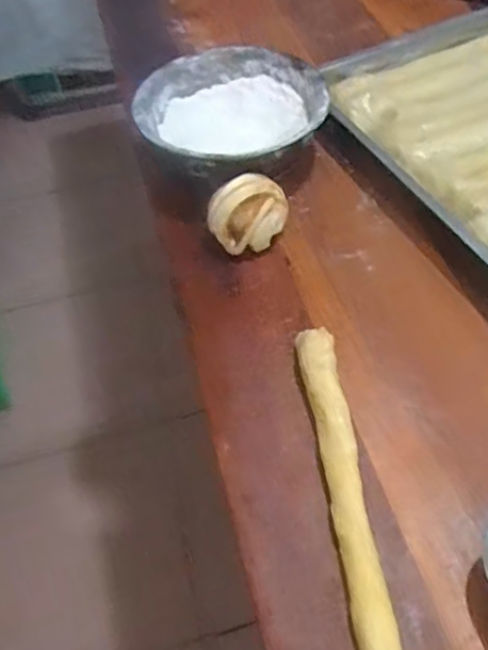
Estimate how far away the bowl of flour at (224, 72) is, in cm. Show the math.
Edge pixels: (132, 118), (328, 92)
True span ≈ 24.4 cm
Apparent span = √((328 - 132)² + (118 - 92)²) = 198 px
Focal length ≈ 640 px
Depth = focal length × true span / apparent span = 640 × 24.4 / 198 = 78.9 cm
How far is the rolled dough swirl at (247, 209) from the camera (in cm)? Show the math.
Edge pixels: (242, 174), (242, 254)
True span ≈ 8.6 cm
Apparent span = 254 - 174 = 80 px
Depth = focal length × true span / apparent span = 640 × 8.6 / 80 = 68.8 cm
